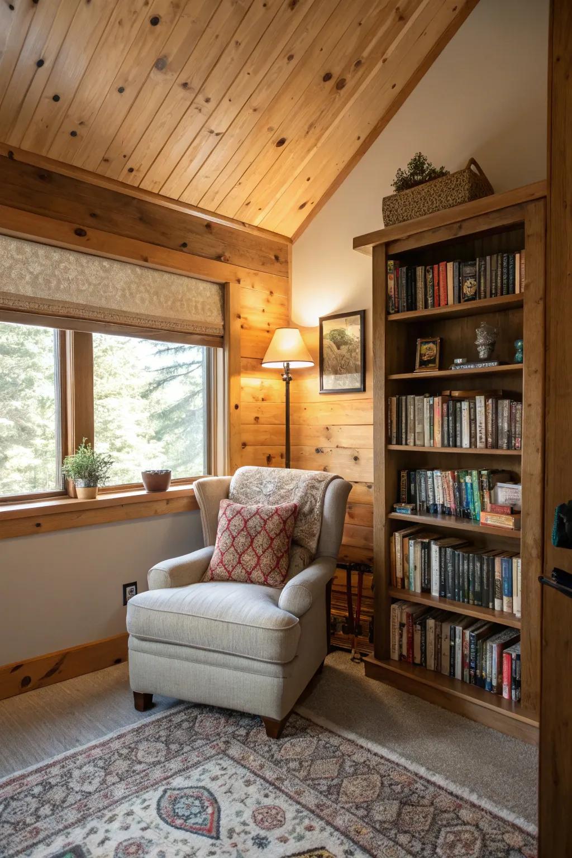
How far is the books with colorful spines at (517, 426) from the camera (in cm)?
235.4
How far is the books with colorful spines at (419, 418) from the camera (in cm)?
268.6
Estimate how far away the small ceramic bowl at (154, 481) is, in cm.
308.4
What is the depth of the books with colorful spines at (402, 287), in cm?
271.2
